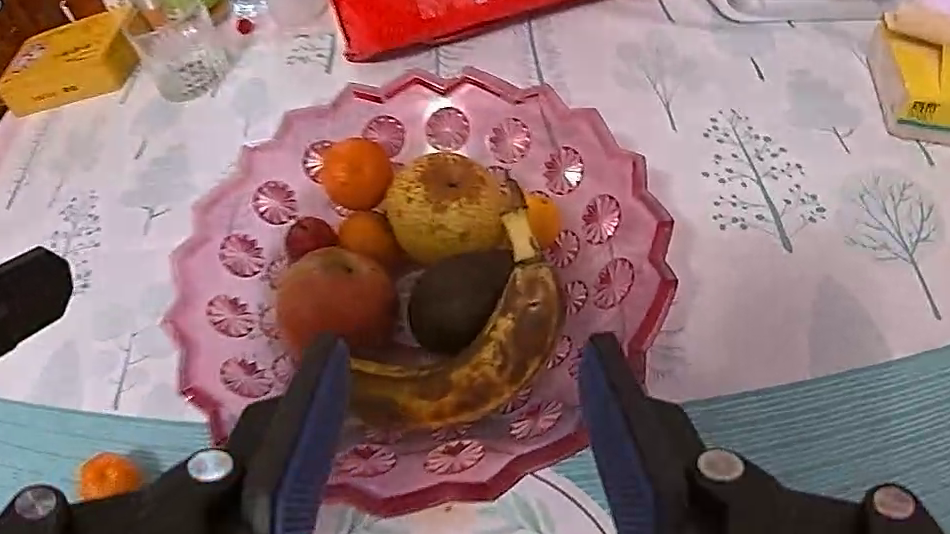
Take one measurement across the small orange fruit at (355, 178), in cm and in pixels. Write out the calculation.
Real size ≈ 4.5 cm
Edge pixels: (353, 209), (359, 137)
Apparent size = √((359 - 353)² + (209 - 137)²) = 72 px
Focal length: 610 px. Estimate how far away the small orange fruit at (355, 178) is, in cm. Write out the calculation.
Distance = focal length · real size / apparent size = 610 · 4.5 / 72 = 38.1 cm
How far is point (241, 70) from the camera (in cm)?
56.2
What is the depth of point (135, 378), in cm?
35.9
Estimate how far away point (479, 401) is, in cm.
28.0
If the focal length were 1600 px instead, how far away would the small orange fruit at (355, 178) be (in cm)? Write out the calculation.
Distance = focal length · real size / apparent size = 1600 · 4.5 / 72 = 100.0 cm
